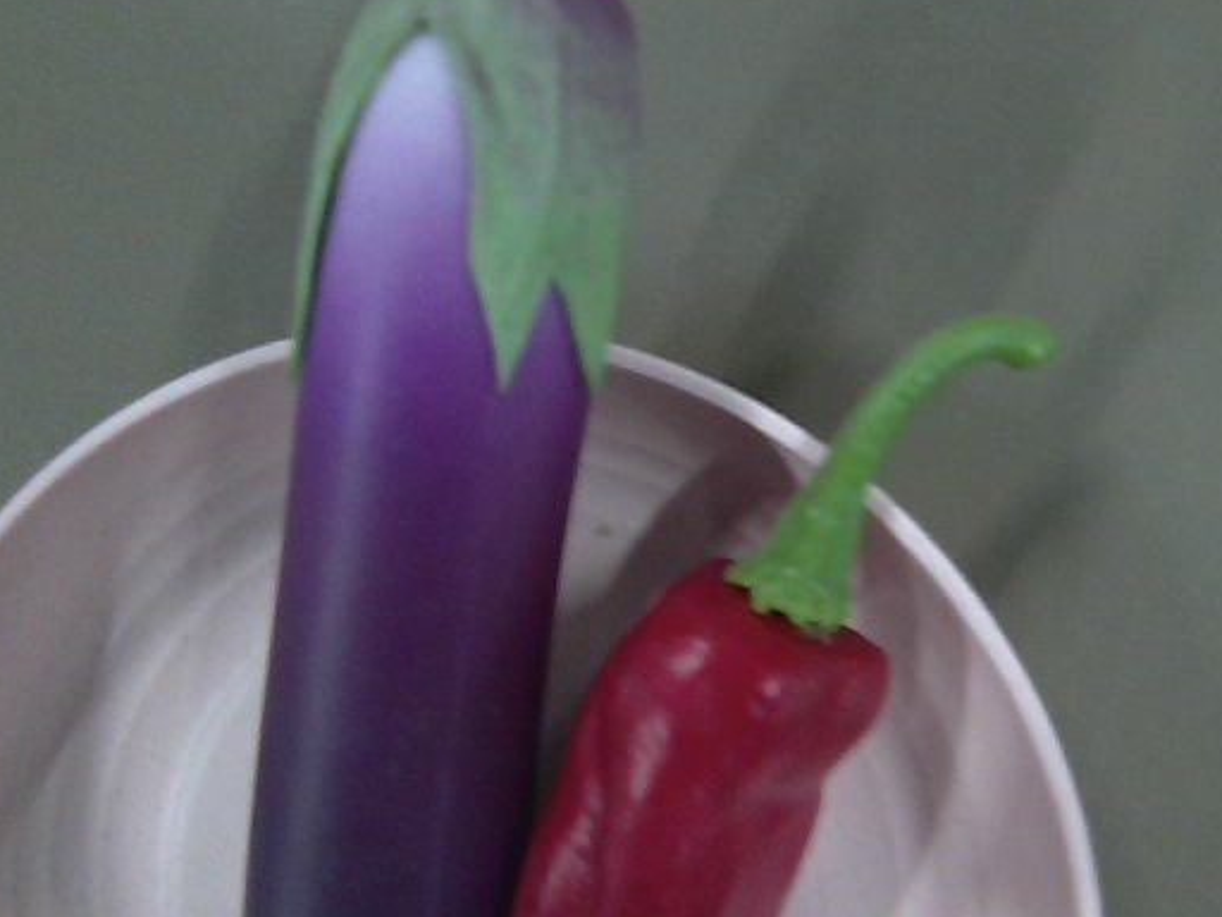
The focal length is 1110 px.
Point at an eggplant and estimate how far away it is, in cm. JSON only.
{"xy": [457, 280], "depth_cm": 12.3}
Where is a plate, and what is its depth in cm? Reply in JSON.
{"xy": [108, 607], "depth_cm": 19.2}
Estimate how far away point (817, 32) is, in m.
0.180
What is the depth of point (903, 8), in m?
0.178
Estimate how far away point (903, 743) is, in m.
0.177
